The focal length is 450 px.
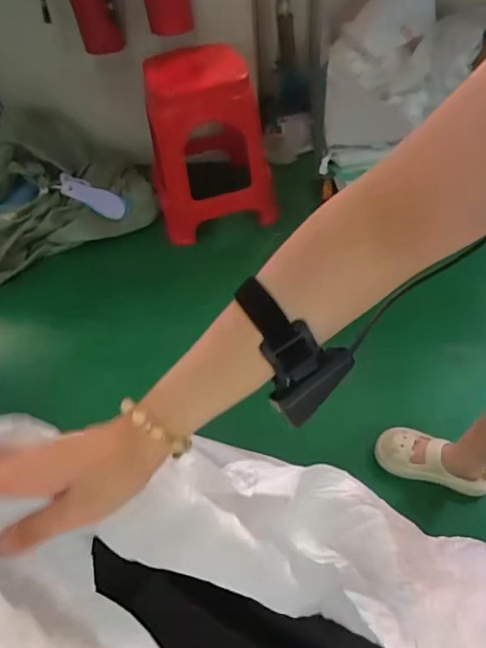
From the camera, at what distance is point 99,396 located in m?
1.427

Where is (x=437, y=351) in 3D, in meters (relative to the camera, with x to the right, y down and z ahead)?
(0.490, 0.070, 1.112)

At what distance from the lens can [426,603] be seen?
42.7 centimetres

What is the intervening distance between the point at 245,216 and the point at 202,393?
129.9 cm

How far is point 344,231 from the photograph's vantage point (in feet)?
1.033

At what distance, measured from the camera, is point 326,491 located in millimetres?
538

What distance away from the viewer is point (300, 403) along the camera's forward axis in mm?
337

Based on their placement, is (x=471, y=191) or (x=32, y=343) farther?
(x=32, y=343)

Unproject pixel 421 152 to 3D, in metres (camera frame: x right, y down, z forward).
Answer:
(0.111, -0.106, 0.282)

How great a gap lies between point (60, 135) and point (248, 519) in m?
1.410

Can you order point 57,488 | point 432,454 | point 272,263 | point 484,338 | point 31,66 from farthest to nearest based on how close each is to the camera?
point 31,66 > point 484,338 > point 432,454 > point 272,263 > point 57,488

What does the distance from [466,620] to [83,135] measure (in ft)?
5.321

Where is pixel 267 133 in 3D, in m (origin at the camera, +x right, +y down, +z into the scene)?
(0.103, -0.763, 1.864)

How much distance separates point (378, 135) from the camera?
1.598 meters

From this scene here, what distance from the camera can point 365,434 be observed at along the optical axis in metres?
1.150

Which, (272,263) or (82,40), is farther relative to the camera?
(82,40)

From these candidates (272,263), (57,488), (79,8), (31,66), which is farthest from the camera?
(31,66)

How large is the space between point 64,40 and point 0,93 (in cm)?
36.3

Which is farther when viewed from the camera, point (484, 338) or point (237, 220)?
point (237, 220)

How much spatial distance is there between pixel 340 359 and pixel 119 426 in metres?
0.168

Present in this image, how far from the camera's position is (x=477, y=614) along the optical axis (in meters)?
0.383

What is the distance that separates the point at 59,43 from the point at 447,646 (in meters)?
1.692

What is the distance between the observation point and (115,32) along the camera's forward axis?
1362 millimetres
